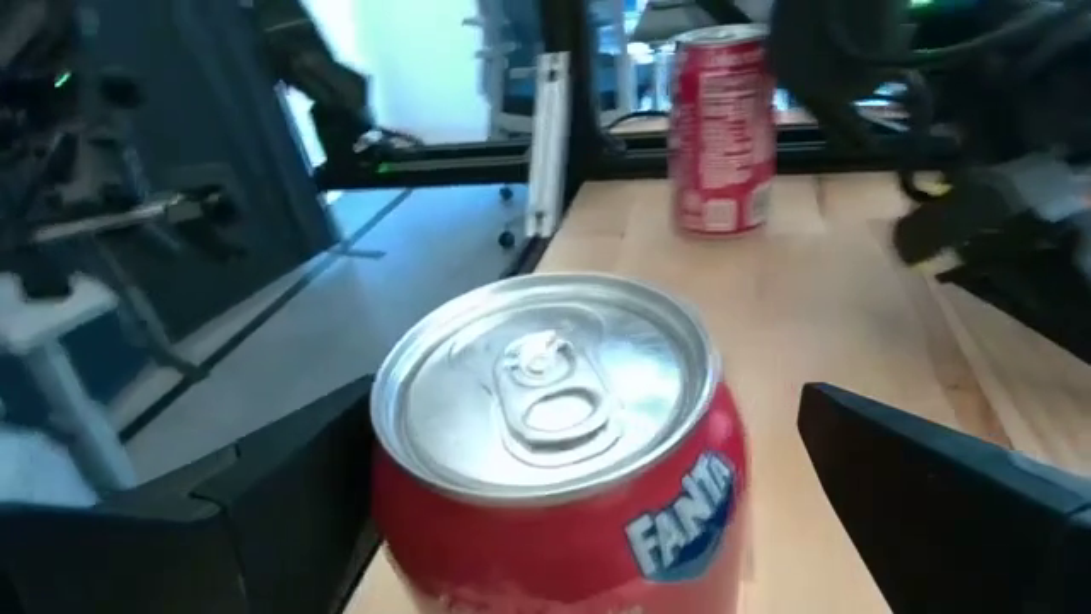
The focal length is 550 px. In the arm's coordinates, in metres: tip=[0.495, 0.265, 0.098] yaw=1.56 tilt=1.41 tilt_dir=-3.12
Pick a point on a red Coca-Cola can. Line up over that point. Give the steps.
Red Coca-Cola can: pixel (721, 162)
Where the gripper would land: (609, 401)
Gap right in the picture: about 0.084 m
Gap up in the picture: about 0.250 m
Picture right, in the arm's axes = (cos(yaw), sin(yaw)) = (cos(1.56), sin(1.56)) = (0.011, 1.000)
Picture up, in the arm's axes = (-sin(yaw), cos(yaw)) = (-1.000, 0.011)
Move = gap right * picture right + gap up * picture up = 0.084 * (0.011, 1.000) + 0.250 * (-1.000, 0.011) = (-0.249, 0.087) m
Target = tip + move = (0.495, 0.265) + (-0.249, 0.087) = (0.246, 0.352) m
Length of the move = sqrt((-0.249)^2 + 0.087^2) = 0.264 m
Already lined up (within 0.02 m)? 0.264 >= 0.02, so no
